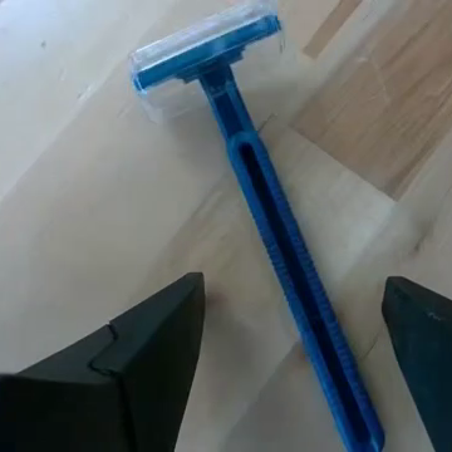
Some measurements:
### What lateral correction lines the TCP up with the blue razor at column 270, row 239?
left 7 mm

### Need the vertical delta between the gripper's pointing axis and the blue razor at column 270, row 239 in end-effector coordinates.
up 16 mm

